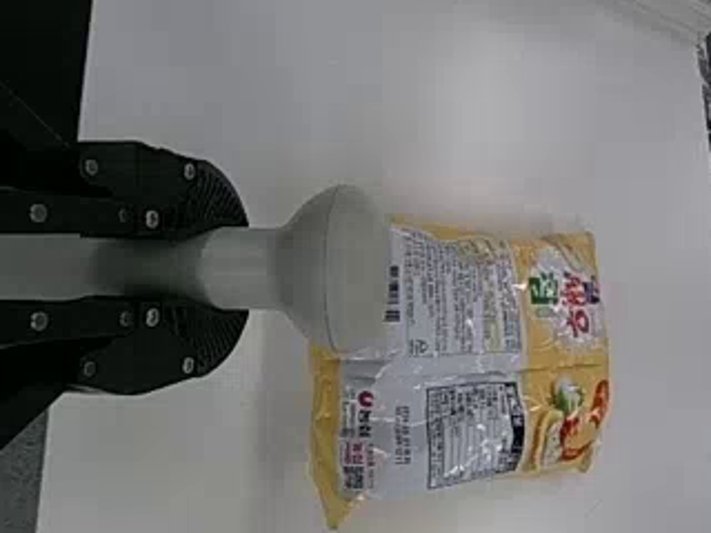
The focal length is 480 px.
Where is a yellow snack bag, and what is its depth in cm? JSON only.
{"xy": [467, 403], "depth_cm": 27.8}
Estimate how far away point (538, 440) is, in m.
0.294
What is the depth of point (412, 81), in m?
0.375
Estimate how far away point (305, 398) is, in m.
0.299
